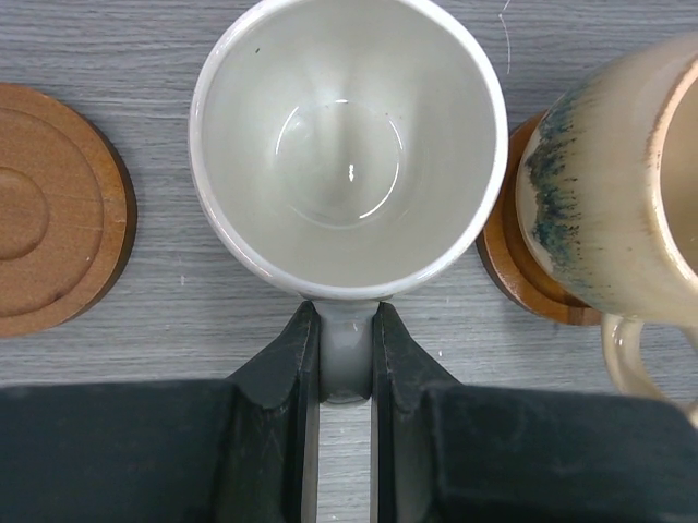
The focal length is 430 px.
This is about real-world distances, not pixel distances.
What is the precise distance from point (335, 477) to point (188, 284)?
0.392 feet

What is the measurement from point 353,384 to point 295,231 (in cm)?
5.2

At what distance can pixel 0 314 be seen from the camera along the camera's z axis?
0.184 m

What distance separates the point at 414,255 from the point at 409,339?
0.079 ft

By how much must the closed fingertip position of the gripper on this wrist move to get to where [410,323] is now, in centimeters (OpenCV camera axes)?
(3.2, 1.3, 6.2)

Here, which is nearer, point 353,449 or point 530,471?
point 530,471

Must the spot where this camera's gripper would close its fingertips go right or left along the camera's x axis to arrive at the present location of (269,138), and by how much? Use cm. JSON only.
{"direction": "left", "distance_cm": 2.3}

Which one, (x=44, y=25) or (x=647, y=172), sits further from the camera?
(x=44, y=25)

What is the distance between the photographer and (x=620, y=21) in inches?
8.38

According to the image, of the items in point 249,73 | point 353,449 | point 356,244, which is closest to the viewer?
point 249,73

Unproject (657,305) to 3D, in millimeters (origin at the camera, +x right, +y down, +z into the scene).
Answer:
(97, 13, 133)

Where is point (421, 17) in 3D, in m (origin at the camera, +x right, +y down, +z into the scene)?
(0.018, -0.062, 0.108)

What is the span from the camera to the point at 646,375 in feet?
0.581

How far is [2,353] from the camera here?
0.636 feet

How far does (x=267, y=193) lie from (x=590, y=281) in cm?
11.4

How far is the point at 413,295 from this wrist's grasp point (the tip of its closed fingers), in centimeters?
7.0

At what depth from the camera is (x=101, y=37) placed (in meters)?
0.190

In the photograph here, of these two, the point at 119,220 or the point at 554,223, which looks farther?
the point at 119,220

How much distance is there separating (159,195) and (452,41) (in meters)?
0.146

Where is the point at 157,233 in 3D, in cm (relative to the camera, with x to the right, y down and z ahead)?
(-8.9, -1.4, 19.7)

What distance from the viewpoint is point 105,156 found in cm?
18.3

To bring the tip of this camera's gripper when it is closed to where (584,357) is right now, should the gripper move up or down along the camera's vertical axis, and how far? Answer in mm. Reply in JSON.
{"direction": "down", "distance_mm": 32}

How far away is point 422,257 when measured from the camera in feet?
0.373

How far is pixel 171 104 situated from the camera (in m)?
0.195

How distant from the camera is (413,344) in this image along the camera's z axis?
103mm

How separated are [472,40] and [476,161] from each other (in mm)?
30

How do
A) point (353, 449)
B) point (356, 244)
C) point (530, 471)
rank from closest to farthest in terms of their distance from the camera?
point (530, 471) → point (356, 244) → point (353, 449)
